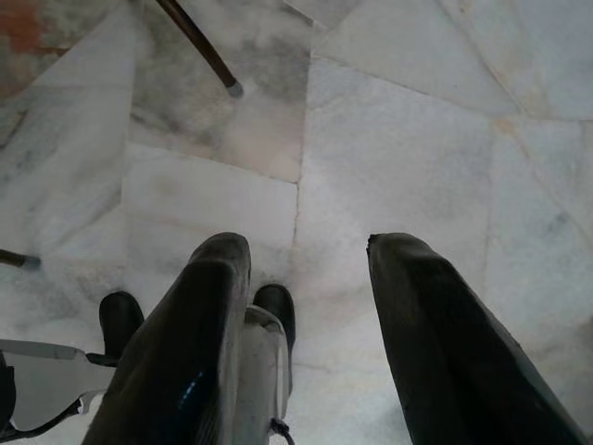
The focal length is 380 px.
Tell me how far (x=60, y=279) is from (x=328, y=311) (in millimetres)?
469

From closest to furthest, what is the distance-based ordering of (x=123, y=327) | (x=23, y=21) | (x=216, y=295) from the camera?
1. (x=216, y=295)
2. (x=23, y=21)
3. (x=123, y=327)

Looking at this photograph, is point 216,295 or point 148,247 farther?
point 148,247

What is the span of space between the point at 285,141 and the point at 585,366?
2.052 feet

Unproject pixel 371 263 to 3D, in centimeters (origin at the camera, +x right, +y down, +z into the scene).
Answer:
(2.1, 1.3, 10.2)

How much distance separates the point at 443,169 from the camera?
2.091 ft

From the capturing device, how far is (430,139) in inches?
25.20

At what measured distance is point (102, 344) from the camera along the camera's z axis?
641 millimetres

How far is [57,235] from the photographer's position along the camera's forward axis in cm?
65.6

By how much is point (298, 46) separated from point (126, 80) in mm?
312

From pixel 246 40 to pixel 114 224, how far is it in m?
0.398

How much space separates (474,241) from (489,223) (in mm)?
39

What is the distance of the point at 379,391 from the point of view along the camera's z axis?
62.0 centimetres

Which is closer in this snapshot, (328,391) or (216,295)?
(216,295)

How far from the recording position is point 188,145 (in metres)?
0.653

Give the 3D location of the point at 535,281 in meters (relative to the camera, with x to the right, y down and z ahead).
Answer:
(0.406, 0.109, 0.624)

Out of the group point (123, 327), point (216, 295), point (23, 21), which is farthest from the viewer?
point (123, 327)

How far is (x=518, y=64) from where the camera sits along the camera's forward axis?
0.641 meters

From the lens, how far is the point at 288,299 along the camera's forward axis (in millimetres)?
618

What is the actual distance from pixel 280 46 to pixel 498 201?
462 millimetres

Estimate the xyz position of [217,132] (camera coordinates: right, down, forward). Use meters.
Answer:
(-0.135, -0.148, 0.652)

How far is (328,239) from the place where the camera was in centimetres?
63.6

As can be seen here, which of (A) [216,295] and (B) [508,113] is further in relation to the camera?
(B) [508,113]
